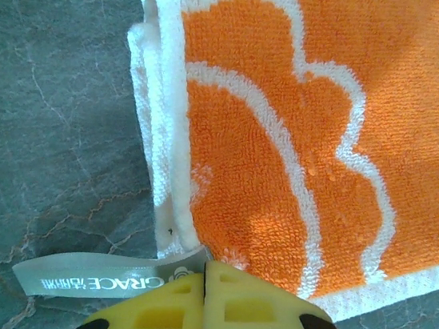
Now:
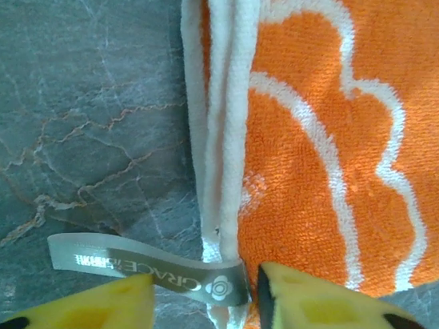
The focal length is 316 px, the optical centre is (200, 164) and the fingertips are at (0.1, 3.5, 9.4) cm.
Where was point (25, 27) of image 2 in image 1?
[5, 141]
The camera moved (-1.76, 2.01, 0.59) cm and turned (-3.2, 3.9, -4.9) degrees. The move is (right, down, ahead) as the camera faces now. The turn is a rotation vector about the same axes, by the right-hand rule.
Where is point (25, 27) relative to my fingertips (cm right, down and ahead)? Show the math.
Same point in image 1: (5, 141)
Lens distortion: small
Without the rotation = (5, 141) rotated by (3.2, -3.9, 4.9) degrees = (-24, 103)
Disparity in y = 103 - 27 = 76 px
Pixels from centre = 103 - 164 = -61 px
Depth = (focal length * move down - pixels from centre * move ahead) / disparity = (316 * 2.01 - (-61) * 0.59) / 76 = (635.16 - (-35.99)) / 76 = 671.15 / 76 = 8.8 cm
Right of the camera = (x - centre x) * depth / focal length = (25 - 200) * 8.8 / 316 = -4.9 cm
Down from the camera = (y - centre y) * depth / focal length = (27 - 164) * 8.8 / 316 = -3.8 cm
From the fingertips = (right, down, depth) - fingertips = (-4.9, -3.8, 8.8) - (0.1, 3.5, 9.4) = (-5.0, -7.3, -0.6) cm
Between the fingers? no
